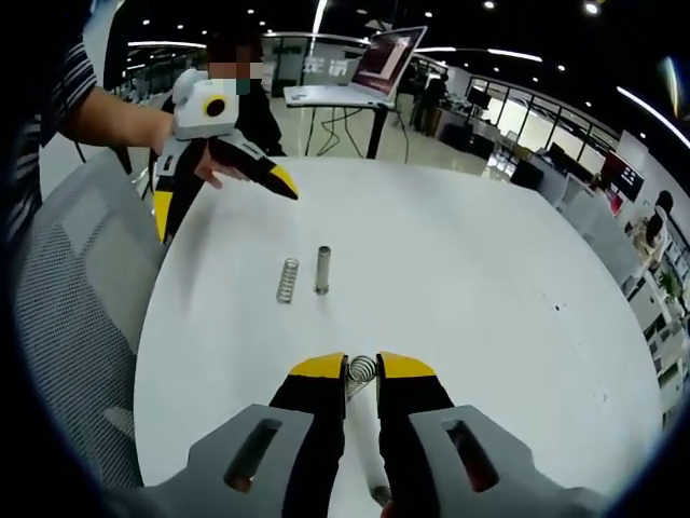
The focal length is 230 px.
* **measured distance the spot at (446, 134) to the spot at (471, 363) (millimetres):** 4726
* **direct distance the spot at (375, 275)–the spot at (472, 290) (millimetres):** 135
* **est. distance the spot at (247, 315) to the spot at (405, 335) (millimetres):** 159
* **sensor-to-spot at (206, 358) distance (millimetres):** 160
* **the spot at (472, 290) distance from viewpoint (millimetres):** 275
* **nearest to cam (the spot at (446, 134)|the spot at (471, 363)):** spot at (471, 363)
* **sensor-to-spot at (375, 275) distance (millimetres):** 268
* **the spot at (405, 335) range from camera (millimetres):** 216
